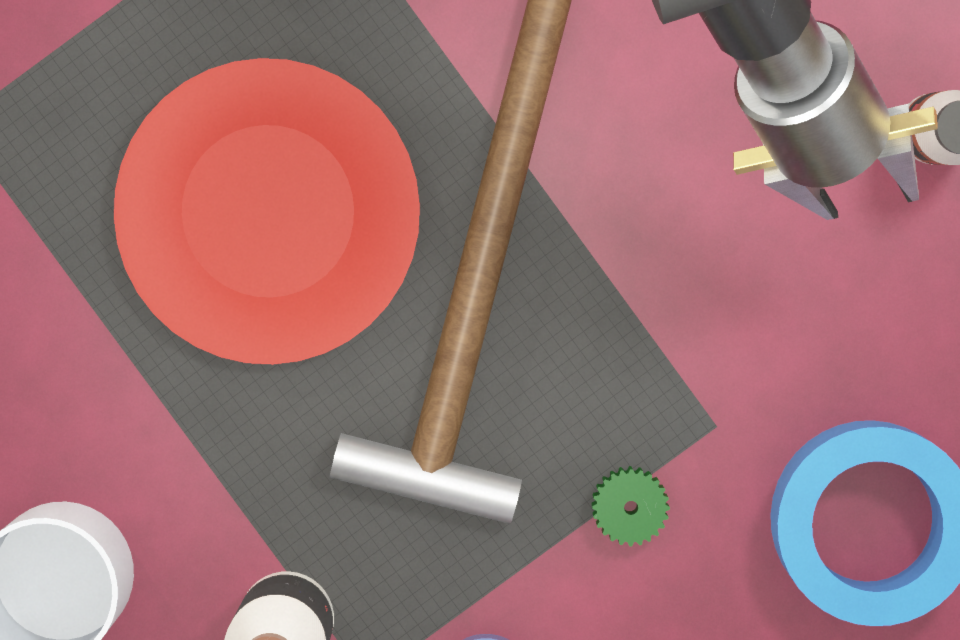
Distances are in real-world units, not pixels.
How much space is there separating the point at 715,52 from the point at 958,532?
315 millimetres

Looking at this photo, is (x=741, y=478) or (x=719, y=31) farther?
(x=741, y=478)

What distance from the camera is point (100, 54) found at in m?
1.985

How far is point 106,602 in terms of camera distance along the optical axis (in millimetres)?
1997

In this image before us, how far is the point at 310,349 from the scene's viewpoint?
77.93 inches

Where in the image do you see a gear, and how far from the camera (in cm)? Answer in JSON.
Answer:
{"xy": [636, 519], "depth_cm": 197.8}

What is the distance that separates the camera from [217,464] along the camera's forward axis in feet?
6.551

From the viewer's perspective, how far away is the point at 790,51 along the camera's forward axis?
5.438 feet

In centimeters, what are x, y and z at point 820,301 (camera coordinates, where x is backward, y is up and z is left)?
(-199.3, 1.1, -20.1)

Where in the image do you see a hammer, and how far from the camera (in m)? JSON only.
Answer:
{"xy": [471, 303], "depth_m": 1.967}

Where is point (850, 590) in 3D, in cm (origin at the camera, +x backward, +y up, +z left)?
(-195.3, -15.7, -21.5)

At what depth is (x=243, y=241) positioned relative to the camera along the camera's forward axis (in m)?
1.986

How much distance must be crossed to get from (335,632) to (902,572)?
0.338 metres

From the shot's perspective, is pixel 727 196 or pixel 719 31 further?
pixel 727 196

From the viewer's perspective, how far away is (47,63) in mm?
1985

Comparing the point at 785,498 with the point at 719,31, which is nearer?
the point at 719,31

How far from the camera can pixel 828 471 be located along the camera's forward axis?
1.949 meters

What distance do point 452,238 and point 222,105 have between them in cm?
15.6

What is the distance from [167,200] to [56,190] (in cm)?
6.7
